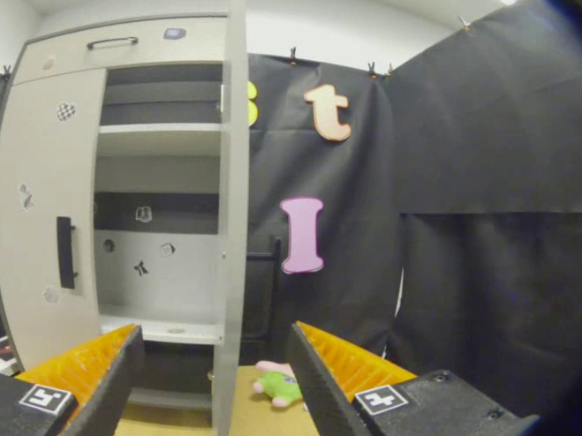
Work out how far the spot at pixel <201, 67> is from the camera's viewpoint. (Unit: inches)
18.8 inches.
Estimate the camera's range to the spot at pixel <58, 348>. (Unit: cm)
It's roughly 39.0 centimetres from the lens.
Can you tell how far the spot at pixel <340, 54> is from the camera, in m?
1.198 metres from the camera.
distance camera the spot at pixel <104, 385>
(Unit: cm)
Maybe 7.2 centimetres.
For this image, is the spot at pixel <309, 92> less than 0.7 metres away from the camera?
No.
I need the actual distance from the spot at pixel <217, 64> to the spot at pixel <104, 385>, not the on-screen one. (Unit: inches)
Somewhere around 23.0 inches.
